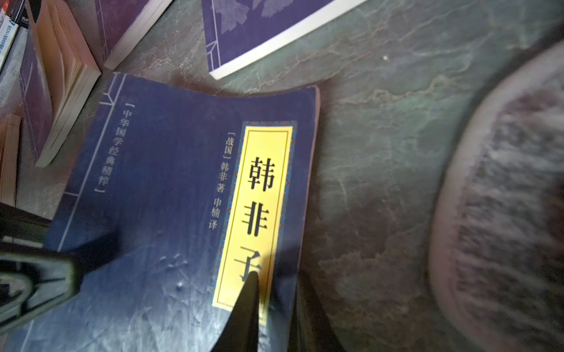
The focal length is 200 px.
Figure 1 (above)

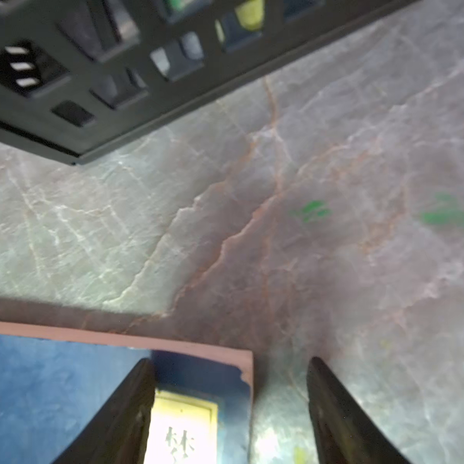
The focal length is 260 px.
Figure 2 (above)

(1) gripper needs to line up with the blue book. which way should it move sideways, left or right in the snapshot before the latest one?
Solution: left
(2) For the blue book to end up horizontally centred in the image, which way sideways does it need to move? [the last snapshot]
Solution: right
